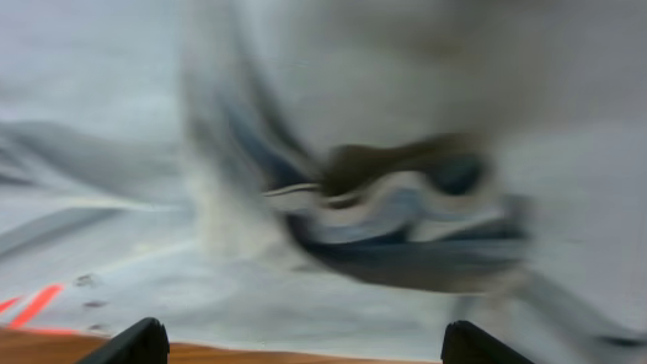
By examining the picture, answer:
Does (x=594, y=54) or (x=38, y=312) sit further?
(x=38, y=312)

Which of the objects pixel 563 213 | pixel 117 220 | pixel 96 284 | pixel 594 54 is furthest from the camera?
pixel 96 284

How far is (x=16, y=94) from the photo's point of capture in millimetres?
171

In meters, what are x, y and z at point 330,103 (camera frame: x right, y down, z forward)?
(0.002, -0.029, 0.152)

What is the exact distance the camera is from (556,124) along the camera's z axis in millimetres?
143

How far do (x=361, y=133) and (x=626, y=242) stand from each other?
11.0 cm

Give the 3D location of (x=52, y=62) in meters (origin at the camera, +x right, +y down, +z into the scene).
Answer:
(-0.113, -0.050, 0.161)

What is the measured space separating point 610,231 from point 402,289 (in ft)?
0.27

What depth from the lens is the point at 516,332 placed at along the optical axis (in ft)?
0.59

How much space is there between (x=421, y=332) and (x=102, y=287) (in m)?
0.17

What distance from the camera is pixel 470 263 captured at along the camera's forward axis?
165 mm

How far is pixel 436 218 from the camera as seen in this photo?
0.16 metres

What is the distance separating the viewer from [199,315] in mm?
204

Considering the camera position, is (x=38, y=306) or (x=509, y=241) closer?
(x=509, y=241)

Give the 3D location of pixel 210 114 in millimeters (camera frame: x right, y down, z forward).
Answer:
(-46, -27, 160)

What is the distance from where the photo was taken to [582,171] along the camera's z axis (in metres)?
0.15

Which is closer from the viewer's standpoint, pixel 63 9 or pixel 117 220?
pixel 63 9

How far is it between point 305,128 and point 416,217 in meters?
0.06

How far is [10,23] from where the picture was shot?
0.514ft

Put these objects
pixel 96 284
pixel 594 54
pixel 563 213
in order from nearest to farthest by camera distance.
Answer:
pixel 594 54
pixel 563 213
pixel 96 284

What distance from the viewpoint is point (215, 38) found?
14.7cm

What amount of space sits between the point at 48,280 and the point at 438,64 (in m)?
0.23

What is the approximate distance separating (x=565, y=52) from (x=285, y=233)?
12.0cm
